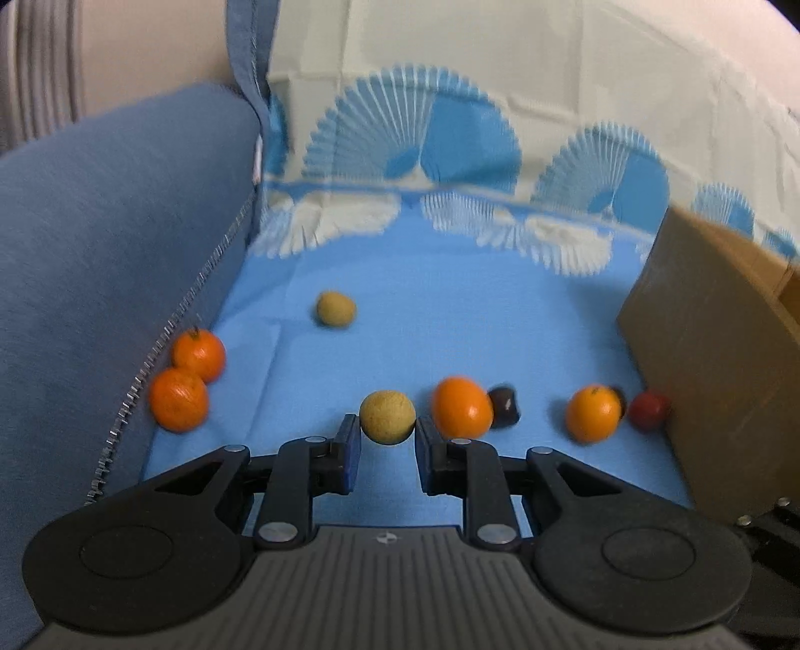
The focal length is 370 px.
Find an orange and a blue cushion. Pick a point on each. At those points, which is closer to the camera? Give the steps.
Orange: at (462, 411), depth ~ 20.4 cm
Blue cushion: at (118, 206), depth ~ 15.2 cm
Compare the depths: 15.2 < 20.4
Closer to the camera: blue cushion
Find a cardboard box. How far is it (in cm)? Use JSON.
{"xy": [709, 317], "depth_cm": 20.0}
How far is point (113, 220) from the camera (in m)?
0.148
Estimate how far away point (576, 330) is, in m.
0.312
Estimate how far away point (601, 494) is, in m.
0.072
